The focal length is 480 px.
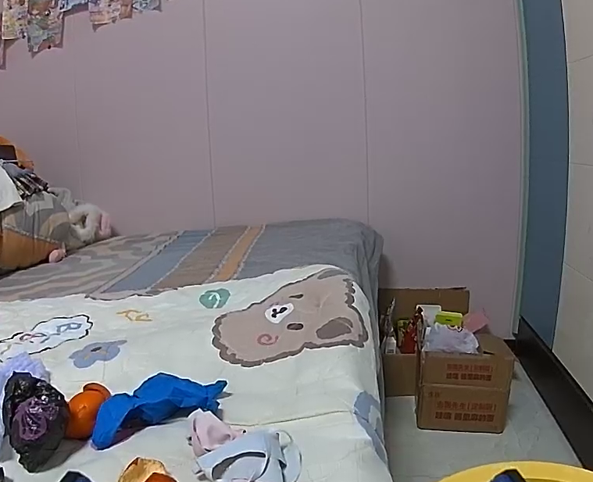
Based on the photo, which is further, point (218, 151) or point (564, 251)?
point (218, 151)

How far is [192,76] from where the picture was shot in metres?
1.80

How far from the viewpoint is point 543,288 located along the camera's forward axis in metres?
1.54

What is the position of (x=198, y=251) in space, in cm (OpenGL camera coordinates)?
(-30.1, -2.7, -145.9)

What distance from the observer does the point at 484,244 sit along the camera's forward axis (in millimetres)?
1780

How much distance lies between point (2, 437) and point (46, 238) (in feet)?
4.43

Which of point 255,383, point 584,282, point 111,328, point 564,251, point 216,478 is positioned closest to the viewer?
point 216,478

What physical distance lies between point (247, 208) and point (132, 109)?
25.18 inches

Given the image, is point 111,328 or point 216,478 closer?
point 216,478

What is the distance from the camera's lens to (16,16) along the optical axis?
1.83m

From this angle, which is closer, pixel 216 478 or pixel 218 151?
pixel 216 478

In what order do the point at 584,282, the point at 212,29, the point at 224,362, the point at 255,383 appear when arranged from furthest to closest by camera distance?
the point at 212,29 → the point at 584,282 → the point at 224,362 → the point at 255,383

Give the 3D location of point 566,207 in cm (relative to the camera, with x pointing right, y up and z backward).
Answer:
(83.5, 14.0, -133.6)

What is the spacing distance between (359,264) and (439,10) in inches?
42.92

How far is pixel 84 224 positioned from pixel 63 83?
67.7 centimetres

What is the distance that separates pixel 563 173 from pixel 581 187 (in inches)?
5.81

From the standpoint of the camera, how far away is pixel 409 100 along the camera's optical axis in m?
1.72

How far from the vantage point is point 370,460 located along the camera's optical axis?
33.5 centimetres

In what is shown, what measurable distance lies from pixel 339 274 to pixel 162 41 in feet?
5.11

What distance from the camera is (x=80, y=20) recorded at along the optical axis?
1.80 meters

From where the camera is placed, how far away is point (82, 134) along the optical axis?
190.1 cm

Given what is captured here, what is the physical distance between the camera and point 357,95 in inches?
68.46

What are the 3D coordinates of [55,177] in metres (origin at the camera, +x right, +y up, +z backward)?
(-1.059, 0.322, -1.946)
